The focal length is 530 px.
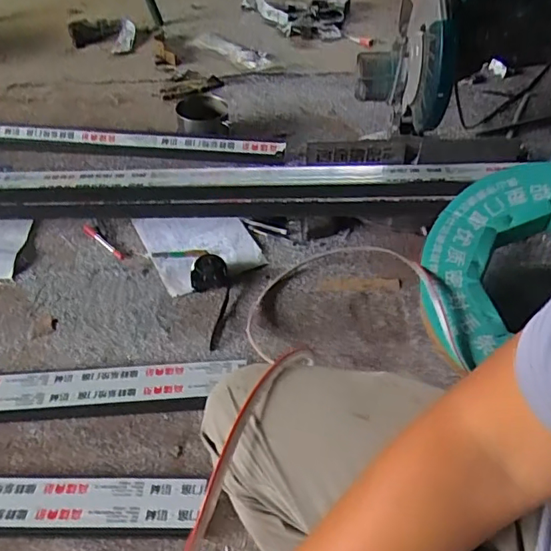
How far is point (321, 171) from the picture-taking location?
3.404ft

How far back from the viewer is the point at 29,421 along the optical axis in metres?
0.82

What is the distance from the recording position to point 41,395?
2.710 feet

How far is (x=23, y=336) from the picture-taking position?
37.10 inches

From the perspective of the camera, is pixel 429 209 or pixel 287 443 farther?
pixel 429 209

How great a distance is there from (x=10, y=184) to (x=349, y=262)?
67.7cm

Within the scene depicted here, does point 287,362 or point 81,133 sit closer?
point 287,362

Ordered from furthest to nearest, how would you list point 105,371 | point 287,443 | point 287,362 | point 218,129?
point 218,129, point 105,371, point 287,362, point 287,443

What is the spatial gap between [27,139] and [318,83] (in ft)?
2.64

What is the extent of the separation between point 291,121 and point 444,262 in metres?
0.67

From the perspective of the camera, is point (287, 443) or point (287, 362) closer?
point (287, 443)

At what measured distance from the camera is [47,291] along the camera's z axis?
1.02 meters

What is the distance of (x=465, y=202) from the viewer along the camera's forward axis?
0.97 meters

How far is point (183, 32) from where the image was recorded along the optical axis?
1.73m

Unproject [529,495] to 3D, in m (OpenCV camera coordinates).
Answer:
(0.163, 0.141, 0.340)

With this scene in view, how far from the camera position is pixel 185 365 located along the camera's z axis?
87.2cm

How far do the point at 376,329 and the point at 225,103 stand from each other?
0.73 metres

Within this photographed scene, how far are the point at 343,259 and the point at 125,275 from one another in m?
0.43

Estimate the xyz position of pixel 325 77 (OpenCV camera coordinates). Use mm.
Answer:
(146, -584, 1563)

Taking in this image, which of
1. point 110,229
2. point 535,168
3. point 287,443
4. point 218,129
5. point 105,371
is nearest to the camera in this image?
point 287,443

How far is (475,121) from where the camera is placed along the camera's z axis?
154.6 cm

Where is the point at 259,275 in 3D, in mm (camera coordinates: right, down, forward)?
(-33, 1, 1064)

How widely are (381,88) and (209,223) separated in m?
0.48
